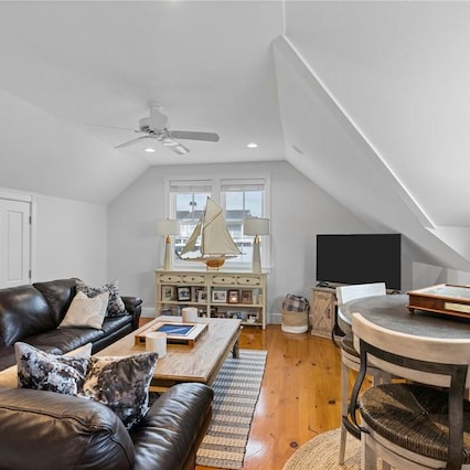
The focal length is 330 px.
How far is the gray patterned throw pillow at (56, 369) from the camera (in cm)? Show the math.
Edge pixels: (15, 354), (87, 370)
Real size ≈ 25.5 cm
Size in the image = sqrt((87 - 15)^2 + (370 - 354)^2) = 74 px
Depth = focal length * real size / size in the image = 330 * 25.5 / 74 = 113.7 cm
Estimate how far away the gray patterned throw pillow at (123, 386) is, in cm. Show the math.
Edge pixels: (79, 393), (149, 393)
Real size ≈ 25.9 cm
Size in the image = 149 - 79 = 70 px
Depth = focal length * real size / size in the image = 330 * 25.9 / 70 = 122.1 cm
